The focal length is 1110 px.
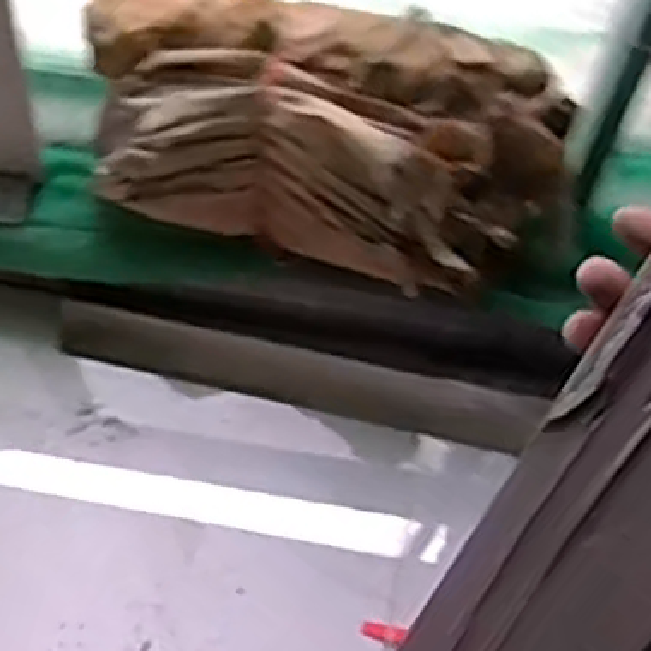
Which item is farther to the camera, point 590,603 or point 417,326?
point 417,326

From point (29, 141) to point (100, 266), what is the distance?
0.670ft

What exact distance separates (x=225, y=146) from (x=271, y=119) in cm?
7.1

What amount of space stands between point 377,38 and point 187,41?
241 millimetres

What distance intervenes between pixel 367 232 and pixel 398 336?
0.28 meters

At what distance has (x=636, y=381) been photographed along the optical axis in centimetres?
46.5

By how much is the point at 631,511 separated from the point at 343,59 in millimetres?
988

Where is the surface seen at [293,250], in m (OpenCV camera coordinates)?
(-0.044, -0.102, 1.520)

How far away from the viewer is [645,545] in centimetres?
45.0

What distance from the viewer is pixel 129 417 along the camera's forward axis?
2590 millimetres

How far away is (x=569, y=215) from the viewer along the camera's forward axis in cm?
147.6

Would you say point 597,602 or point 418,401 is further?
point 418,401

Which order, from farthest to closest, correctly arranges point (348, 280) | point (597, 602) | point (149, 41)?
point (348, 280)
point (149, 41)
point (597, 602)

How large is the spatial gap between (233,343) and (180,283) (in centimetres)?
12.3

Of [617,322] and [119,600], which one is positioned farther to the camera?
[119,600]

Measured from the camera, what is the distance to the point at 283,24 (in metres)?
1.38

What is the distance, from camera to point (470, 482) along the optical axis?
272.8 centimetres

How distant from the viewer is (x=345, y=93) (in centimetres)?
134.5

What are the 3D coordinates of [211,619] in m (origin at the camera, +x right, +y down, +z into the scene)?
(-0.153, 0.396, 1.472)

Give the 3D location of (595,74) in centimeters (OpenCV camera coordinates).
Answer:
(32.5, -30.3, 138.3)

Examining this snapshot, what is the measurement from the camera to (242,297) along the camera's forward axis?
5.251ft

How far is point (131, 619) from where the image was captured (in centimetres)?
146.6

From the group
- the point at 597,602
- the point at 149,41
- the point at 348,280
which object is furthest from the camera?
the point at 348,280
